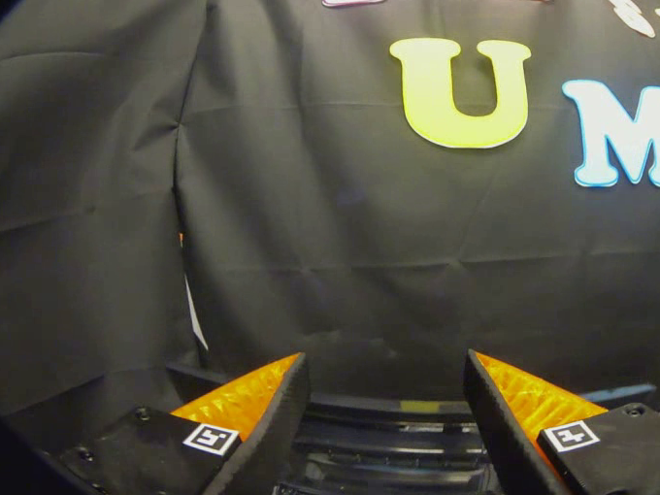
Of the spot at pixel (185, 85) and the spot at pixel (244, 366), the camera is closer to the spot at pixel (185, 85).
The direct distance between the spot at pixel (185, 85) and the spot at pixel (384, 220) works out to 58.5 centimeters.
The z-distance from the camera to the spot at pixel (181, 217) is 62.3 centimeters.
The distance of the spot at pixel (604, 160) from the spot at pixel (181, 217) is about 94.0 centimeters.
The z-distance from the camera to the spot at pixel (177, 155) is 60.4 centimeters.
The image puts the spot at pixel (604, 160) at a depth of 48.3 centimeters.
